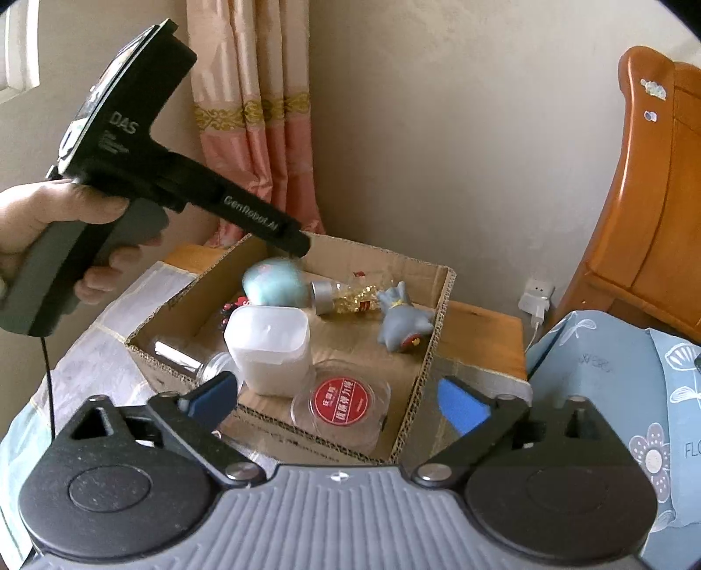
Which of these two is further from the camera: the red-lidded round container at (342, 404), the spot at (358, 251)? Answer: spot at (358, 251)
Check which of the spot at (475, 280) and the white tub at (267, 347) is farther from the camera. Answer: spot at (475, 280)
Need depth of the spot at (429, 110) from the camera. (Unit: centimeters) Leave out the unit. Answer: 68.1
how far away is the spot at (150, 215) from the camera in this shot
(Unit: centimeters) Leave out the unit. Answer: 16.4
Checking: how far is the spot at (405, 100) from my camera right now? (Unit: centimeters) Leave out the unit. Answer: 69.2
